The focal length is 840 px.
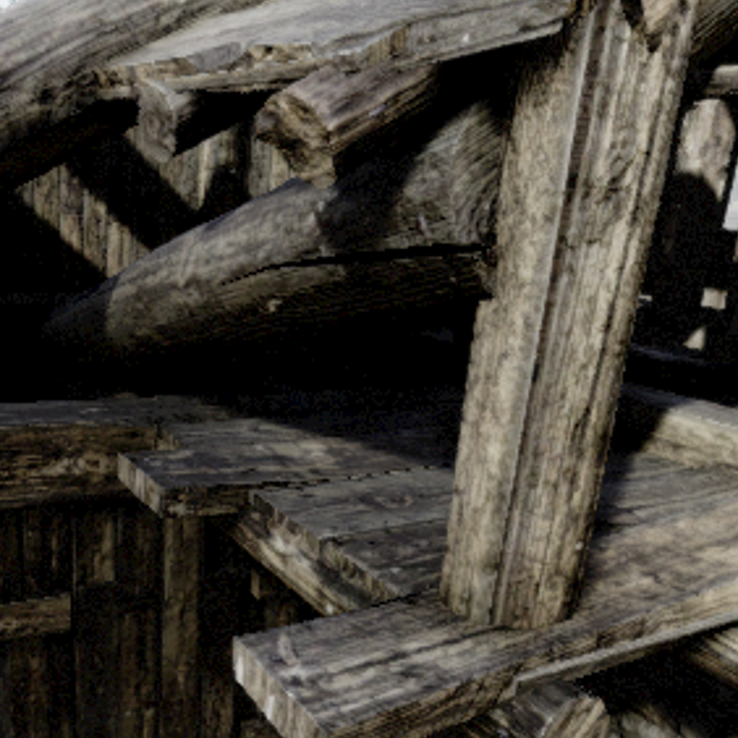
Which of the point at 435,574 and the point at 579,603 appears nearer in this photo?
the point at 579,603

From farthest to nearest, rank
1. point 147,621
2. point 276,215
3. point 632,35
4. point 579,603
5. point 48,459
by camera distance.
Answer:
point 147,621, point 48,459, point 276,215, point 579,603, point 632,35

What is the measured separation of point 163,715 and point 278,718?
3.00 m

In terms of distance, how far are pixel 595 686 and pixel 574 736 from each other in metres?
2.90

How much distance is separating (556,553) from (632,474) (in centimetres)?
189

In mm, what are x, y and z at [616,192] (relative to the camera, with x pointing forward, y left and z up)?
(2109, -575, 385)

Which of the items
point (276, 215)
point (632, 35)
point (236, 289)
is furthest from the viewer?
point (236, 289)

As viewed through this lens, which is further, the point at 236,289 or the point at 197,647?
the point at 197,647

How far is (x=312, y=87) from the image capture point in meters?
2.14

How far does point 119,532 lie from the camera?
4260 millimetres

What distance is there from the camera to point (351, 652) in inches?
85.8

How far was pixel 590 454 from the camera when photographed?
226 centimetres

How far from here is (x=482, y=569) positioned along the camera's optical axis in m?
2.33

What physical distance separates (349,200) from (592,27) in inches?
31.6

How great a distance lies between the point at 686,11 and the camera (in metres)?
2.07

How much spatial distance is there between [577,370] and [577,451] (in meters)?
0.22

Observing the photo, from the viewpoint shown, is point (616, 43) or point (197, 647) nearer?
point (616, 43)

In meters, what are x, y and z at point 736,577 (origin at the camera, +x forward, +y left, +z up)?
(2.69, -1.20, -0.69)

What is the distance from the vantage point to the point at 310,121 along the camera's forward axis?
212cm

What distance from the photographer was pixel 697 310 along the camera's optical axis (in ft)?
31.7

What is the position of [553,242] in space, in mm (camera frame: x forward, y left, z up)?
(2133, -439, 279)

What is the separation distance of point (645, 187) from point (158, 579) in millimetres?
3327

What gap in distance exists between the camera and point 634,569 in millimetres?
2726
